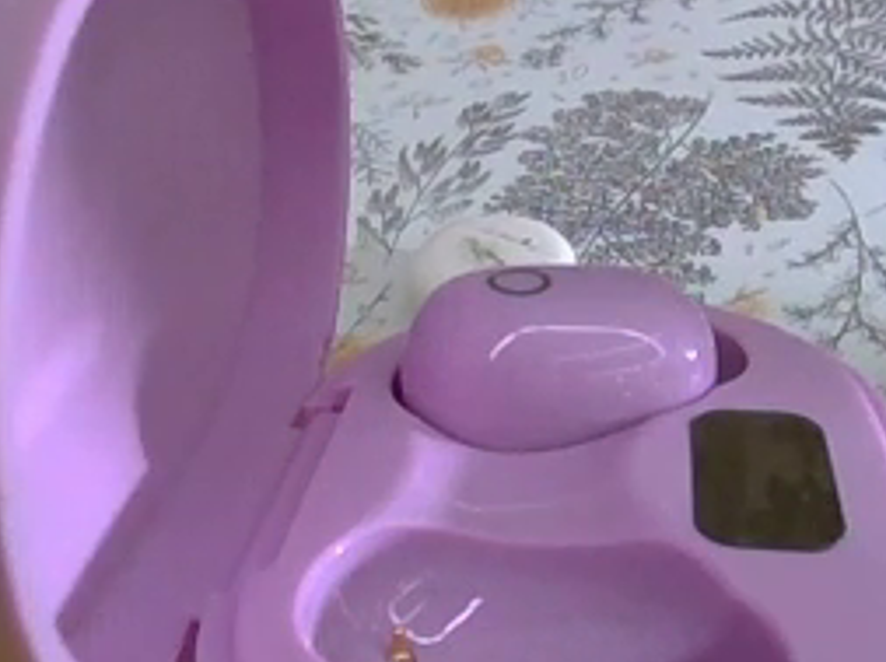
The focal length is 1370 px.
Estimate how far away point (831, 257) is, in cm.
42.4
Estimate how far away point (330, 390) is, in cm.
9.0
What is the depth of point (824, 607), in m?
0.07
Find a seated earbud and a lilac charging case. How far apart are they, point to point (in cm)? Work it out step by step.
Seated earbud: pixel (527, 359), depth ≈ 8.6 cm
Lilac charging case: pixel (393, 628), depth ≈ 6.9 cm
Difference across the image ≈ 1.3 cm
Depth difference = 8.6 − 6.9 = 1.7 cm
Distance = √(difference across the image² + depth difference²) = √(1.3² + 1.7²) = 2.1 cm
